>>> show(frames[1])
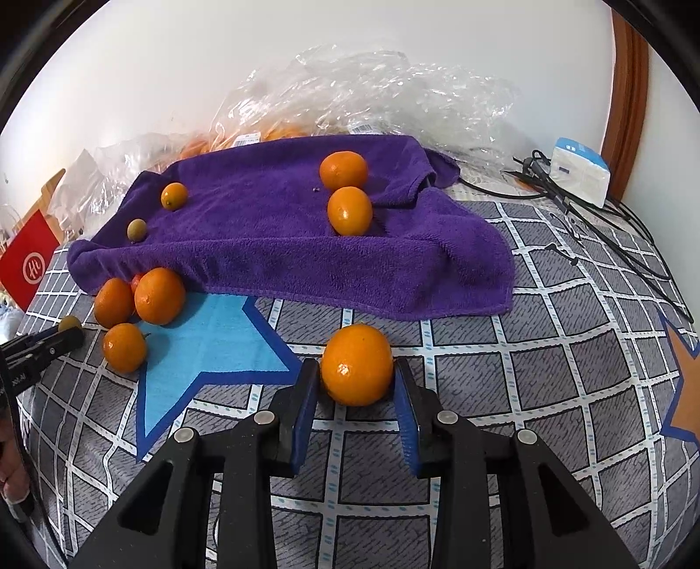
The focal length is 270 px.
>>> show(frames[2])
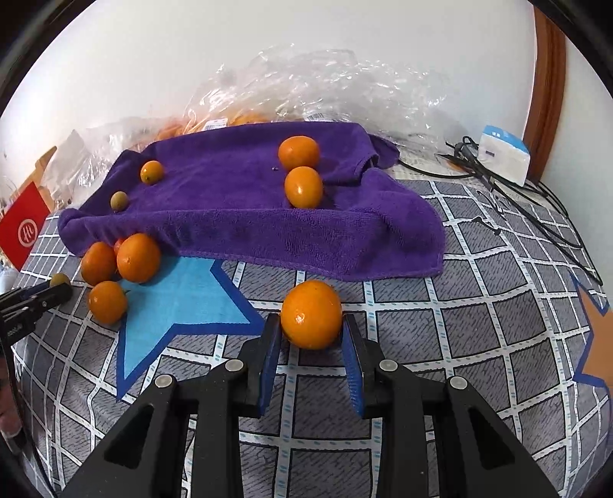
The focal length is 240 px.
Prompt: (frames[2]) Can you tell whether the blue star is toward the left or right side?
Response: left

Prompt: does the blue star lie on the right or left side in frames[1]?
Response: left

